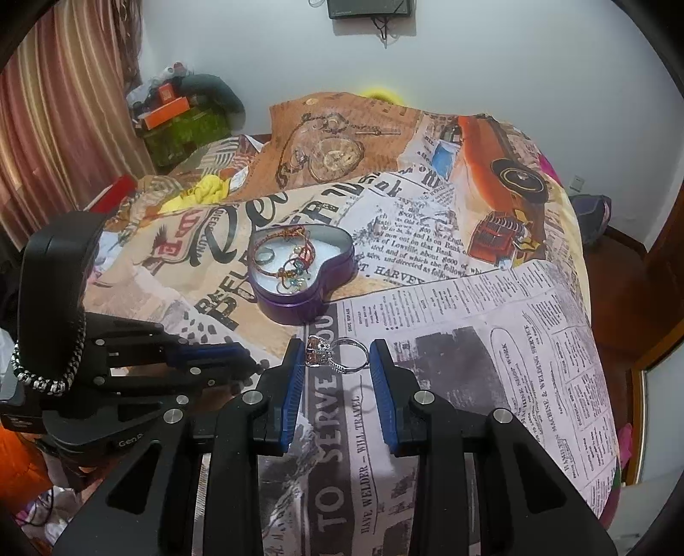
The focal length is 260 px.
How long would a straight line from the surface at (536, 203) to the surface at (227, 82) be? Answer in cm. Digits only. 180.9
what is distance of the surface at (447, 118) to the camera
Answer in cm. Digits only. 62.0
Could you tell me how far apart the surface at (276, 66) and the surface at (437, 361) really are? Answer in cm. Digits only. 166.0
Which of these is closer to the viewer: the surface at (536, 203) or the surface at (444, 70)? surface at (536, 203)
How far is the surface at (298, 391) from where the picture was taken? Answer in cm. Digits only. 9.4
